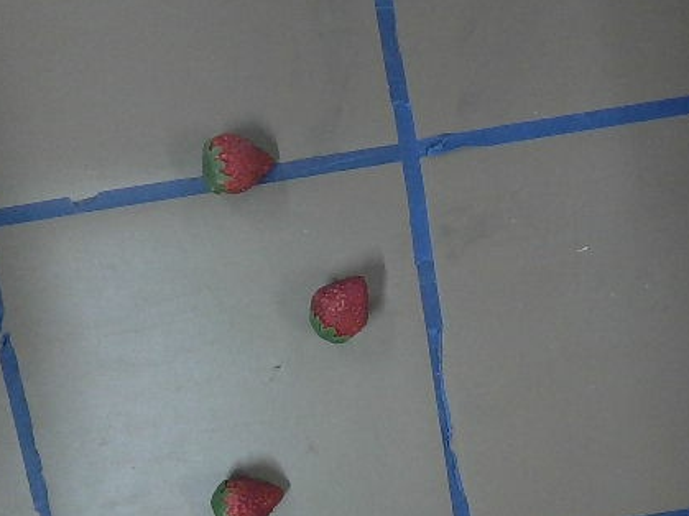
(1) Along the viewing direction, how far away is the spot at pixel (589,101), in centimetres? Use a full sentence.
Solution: The depth of the spot at pixel (589,101) is 41.6 centimetres.
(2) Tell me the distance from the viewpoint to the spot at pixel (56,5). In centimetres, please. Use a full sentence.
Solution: The spot at pixel (56,5) appears at a camera distance of 42.7 centimetres.
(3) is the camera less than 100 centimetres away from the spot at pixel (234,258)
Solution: yes
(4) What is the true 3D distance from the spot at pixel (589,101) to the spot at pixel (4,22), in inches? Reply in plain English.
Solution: Straight-line distance, the spot at pixel (589,101) to the spot at pixel (4,22): 12.6 inches.
